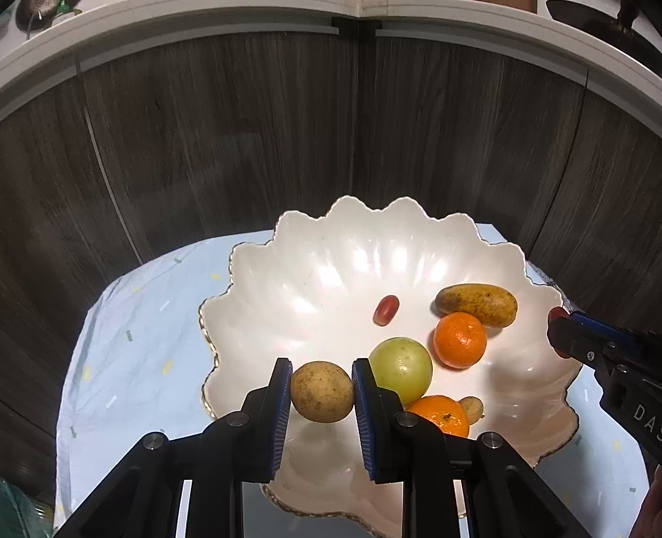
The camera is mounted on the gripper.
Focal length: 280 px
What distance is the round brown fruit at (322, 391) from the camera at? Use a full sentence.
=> In camera coordinates, the round brown fruit at (322, 391) has a depth of 9.8 centimeters.
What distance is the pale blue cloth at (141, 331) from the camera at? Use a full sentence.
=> In camera coordinates, the pale blue cloth at (141, 331) has a depth of 23.1 centimeters.
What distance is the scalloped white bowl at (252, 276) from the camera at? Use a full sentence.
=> In camera coordinates, the scalloped white bowl at (252, 276) has a depth of 22.1 centimeters.
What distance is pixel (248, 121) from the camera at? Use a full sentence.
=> In camera coordinates, pixel (248, 121) has a depth of 36.6 centimeters.
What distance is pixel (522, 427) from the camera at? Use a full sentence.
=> In camera coordinates, pixel (522, 427) has a depth of 14.8 centimeters.
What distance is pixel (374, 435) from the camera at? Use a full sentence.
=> In camera coordinates, pixel (374, 435) has a depth of 6.8 centimeters.
